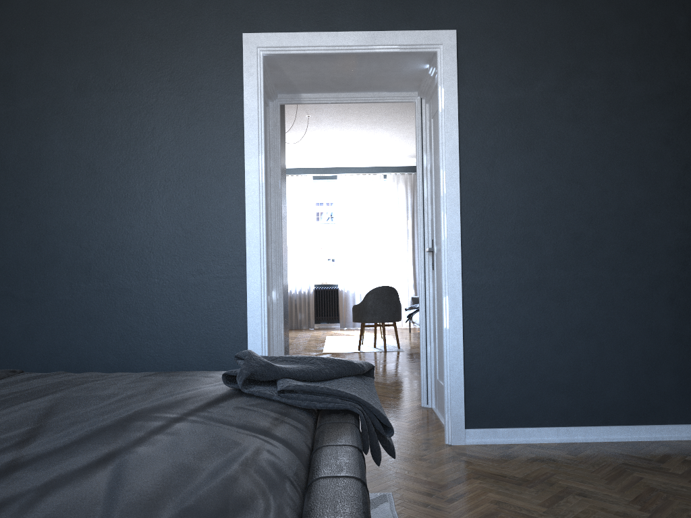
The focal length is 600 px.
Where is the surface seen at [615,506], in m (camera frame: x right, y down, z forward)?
(1.07, 0.94, 2.36)

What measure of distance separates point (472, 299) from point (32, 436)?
2473 millimetres

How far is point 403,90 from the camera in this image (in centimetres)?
420

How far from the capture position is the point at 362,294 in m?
10.8

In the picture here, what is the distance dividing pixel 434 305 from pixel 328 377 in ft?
7.57

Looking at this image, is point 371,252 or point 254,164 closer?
point 254,164

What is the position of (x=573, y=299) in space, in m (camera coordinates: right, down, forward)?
(1.26, 0.17, 3.31)

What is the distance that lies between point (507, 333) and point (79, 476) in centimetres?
266

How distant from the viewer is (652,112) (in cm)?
332

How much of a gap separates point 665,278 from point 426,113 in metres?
1.87

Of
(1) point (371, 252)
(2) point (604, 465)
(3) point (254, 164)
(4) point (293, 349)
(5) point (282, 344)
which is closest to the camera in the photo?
(2) point (604, 465)

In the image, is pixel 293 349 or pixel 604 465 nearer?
pixel 604 465

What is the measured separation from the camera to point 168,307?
3.29m

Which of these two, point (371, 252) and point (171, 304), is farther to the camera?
point (371, 252)

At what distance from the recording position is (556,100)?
332cm

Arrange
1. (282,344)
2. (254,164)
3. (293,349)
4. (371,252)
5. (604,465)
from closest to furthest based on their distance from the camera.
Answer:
(604,465), (254,164), (282,344), (293,349), (371,252)

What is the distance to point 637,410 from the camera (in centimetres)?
330

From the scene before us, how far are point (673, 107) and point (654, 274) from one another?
0.94 m

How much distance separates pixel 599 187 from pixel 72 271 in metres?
2.94

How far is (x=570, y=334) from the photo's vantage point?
3303mm

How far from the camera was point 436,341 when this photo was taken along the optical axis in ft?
13.2

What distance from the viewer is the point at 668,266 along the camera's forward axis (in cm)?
331

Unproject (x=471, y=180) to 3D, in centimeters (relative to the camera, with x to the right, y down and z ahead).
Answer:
(70, -49, 331)
